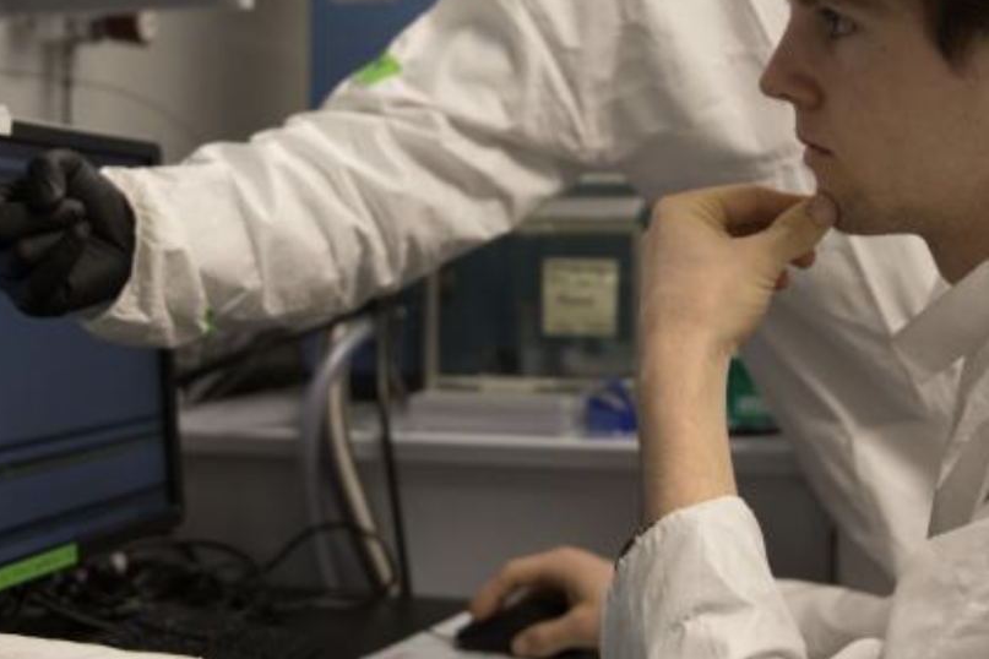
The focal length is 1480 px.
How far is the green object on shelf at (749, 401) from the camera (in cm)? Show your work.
Edges: (732, 359), (773, 433)
Real span ≈ 9.8 cm
Span in the image = √((773 - 732)² + (433 - 359)²) = 85 px
Depth = focal length · real span / span in the image = 1480 · 9.8 / 85 = 170.6 cm
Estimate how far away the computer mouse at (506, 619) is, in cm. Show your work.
Edges: (458, 647), (566, 597)
Real span ≈ 10.7 cm
Span in the image = √((566 - 458)² + (647 - 597)²) = 119 px
Depth = focal length · real span / span in the image = 1480 · 10.7 / 119 = 133.1 cm
